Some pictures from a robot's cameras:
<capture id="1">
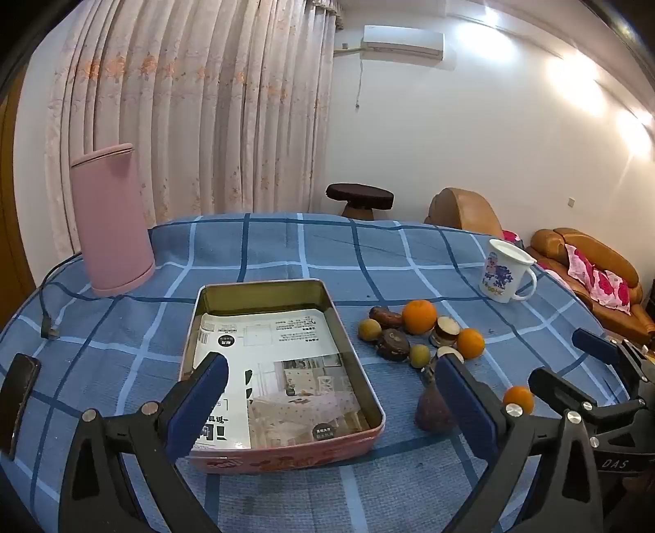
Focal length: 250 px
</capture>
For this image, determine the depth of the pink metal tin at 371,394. Approx. 0.173 metres
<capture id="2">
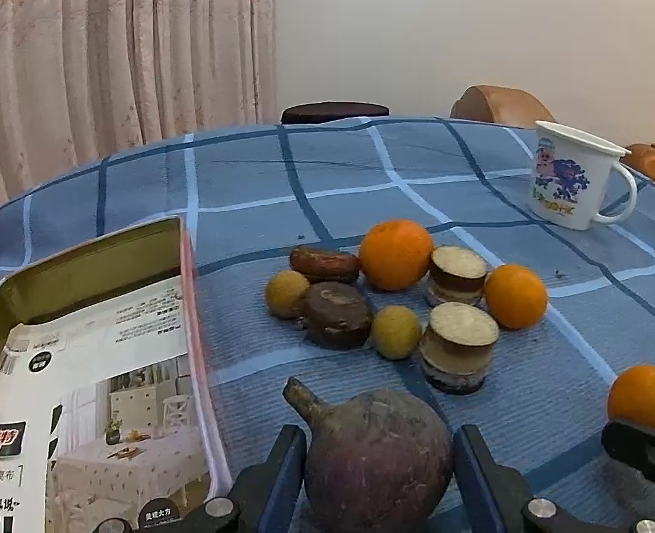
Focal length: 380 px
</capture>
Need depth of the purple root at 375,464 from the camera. Approx. 0.086 metres
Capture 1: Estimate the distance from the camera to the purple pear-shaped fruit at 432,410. Approx. 0.172 metres
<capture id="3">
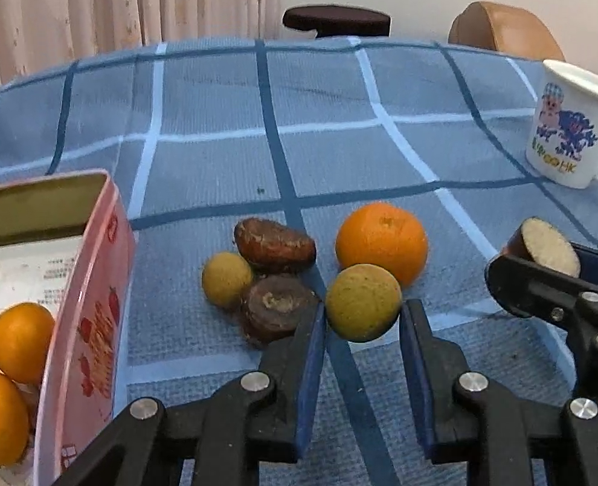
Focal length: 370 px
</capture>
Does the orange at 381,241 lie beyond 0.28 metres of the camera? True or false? False
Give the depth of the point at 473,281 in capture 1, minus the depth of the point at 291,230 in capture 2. 0.151 metres
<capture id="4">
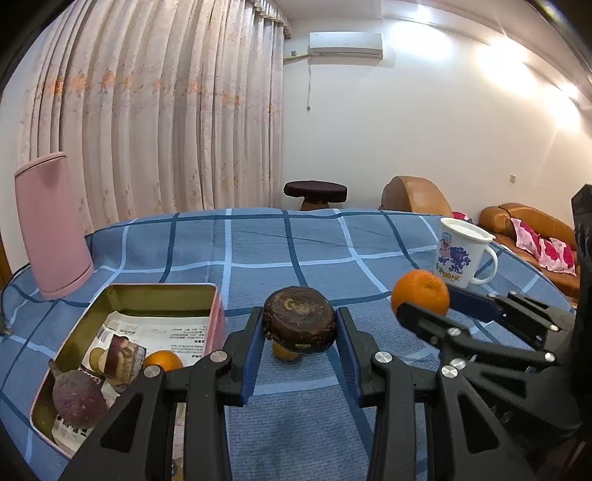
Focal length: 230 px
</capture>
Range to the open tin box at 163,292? Approx. 0.211 metres
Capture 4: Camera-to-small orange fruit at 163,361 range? Approx. 0.138 metres
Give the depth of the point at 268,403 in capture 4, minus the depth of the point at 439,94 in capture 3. -0.187 metres
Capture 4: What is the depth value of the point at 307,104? Approx. 2.138 metres
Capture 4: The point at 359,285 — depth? Approx. 0.307 metres
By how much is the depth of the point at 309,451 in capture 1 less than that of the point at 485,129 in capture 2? 0.315 metres
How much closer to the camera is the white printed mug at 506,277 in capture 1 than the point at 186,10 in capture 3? 1.029 metres
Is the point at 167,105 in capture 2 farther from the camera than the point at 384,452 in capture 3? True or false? True
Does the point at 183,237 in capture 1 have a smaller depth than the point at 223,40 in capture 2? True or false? True
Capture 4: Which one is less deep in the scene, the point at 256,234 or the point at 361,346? The point at 361,346
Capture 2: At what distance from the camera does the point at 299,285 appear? Approx. 0.203 metres
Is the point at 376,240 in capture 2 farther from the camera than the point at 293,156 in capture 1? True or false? False
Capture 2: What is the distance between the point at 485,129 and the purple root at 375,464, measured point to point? Approx. 0.476 metres
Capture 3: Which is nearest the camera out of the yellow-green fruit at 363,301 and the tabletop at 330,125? The yellow-green fruit
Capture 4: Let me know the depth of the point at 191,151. Approx. 1.167 metres
